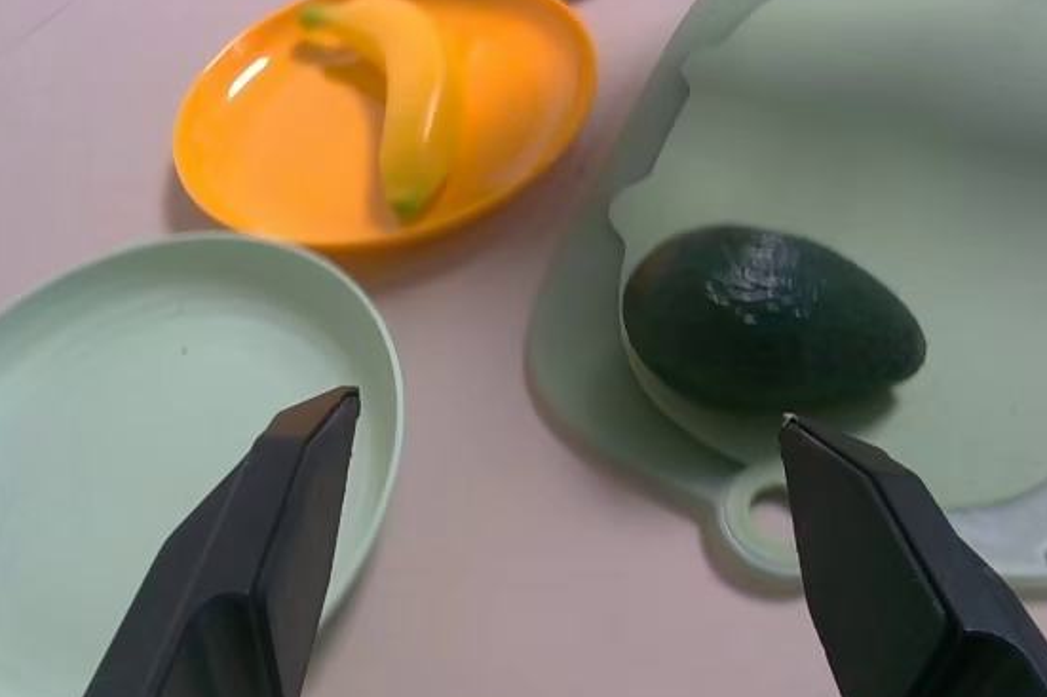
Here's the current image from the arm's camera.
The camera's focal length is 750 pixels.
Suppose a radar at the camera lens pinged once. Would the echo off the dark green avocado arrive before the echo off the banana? yes
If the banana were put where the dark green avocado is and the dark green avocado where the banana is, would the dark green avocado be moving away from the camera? yes
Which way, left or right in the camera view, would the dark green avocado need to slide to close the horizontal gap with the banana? left
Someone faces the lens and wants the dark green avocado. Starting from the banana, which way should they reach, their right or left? left
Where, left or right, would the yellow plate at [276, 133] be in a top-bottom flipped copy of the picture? left
